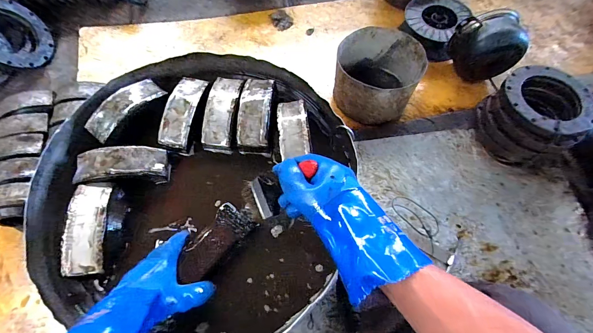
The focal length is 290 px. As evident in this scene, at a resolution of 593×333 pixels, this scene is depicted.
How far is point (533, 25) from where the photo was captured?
118.9 cm

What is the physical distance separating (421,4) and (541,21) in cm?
52.2

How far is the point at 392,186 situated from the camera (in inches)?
37.04

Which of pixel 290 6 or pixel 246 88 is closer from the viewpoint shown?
pixel 246 88

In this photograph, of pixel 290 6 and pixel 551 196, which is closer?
pixel 551 196

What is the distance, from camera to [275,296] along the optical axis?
0.50 meters

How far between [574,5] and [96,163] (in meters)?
1.84

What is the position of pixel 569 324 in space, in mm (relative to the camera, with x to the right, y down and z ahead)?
(746, 432, 805)

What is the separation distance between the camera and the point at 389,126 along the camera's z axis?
1.03 meters

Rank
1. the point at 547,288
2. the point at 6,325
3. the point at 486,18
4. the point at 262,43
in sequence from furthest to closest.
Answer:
the point at 262,43, the point at 486,18, the point at 547,288, the point at 6,325

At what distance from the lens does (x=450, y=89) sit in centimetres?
109.6

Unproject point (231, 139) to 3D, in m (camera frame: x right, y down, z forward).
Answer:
(-0.129, -0.053, 0.586)

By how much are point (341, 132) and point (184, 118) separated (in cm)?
30.7

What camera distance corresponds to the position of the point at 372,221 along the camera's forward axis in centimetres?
32.6

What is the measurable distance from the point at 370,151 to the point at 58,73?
1187 mm

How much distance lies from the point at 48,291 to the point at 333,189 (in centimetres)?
46.7

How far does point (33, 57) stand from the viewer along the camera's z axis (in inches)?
42.39

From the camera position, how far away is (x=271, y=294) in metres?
0.50

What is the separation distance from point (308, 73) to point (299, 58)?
0.10m

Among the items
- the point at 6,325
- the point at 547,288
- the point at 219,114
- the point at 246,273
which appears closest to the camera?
the point at 246,273

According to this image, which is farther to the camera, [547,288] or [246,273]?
[547,288]

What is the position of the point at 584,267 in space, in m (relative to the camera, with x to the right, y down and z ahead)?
(0.857, 0.300, 0.878)

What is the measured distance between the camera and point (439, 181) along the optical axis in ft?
3.14
